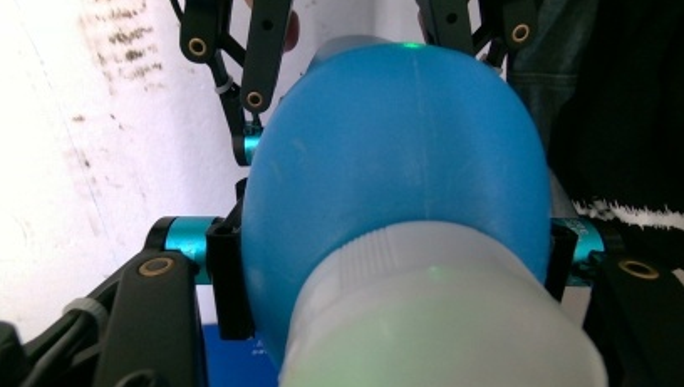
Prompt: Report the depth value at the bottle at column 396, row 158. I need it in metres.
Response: That's 0.079 metres.

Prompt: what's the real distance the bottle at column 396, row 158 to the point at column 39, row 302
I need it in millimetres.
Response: My estimate is 354 millimetres.

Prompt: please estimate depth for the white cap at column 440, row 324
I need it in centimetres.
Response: I'd estimate 5.3 centimetres.

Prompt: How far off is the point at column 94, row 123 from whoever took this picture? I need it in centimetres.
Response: 24.6 centimetres, roughly.

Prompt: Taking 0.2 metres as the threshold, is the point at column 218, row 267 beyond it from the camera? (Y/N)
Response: N

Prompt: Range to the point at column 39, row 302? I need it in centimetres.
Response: 29.8 centimetres.

